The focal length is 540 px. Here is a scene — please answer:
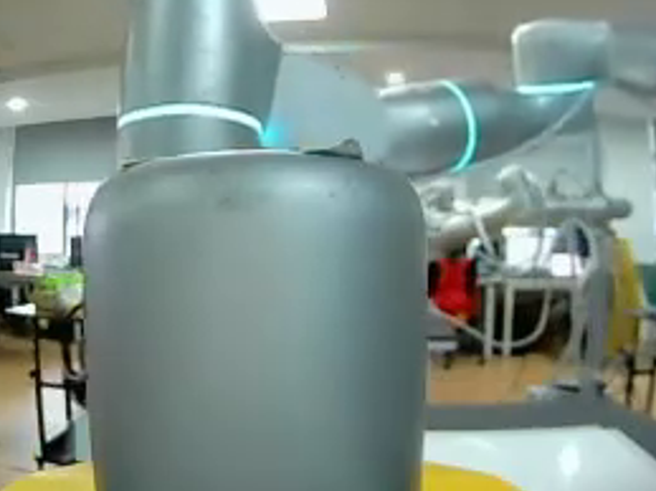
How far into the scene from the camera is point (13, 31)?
10.529 feet

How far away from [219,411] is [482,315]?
15.190 feet

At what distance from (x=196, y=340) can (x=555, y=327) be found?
478.6 cm

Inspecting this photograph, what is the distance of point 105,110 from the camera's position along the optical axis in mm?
5026

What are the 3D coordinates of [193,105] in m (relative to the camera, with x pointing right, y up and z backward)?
(-0.081, 0.086, -0.313)

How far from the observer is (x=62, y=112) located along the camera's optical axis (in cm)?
494.9

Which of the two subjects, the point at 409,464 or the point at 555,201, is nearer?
the point at 409,464

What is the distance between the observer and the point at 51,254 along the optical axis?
5079 mm

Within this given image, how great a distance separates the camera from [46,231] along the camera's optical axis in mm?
5087

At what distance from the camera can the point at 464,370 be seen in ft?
13.034

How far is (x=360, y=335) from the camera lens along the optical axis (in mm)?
71

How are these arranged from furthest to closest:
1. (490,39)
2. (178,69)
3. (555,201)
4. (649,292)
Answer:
(490,39) → (649,292) → (555,201) → (178,69)

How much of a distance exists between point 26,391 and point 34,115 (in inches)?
122.49

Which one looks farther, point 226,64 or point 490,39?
point 490,39

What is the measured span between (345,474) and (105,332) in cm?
3.9

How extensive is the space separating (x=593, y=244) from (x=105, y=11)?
10.635 ft

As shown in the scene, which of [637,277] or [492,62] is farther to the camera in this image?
[492,62]

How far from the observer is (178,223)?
0.220ft

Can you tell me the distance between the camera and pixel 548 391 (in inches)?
91.25

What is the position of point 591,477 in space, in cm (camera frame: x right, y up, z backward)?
(30.4, -26.0, -51.5)

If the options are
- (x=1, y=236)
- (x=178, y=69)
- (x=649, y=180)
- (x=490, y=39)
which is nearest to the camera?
(x=178, y=69)

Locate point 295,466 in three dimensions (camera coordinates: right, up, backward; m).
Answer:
(-0.004, -0.029, -0.066)

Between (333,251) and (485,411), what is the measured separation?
81.1 centimetres
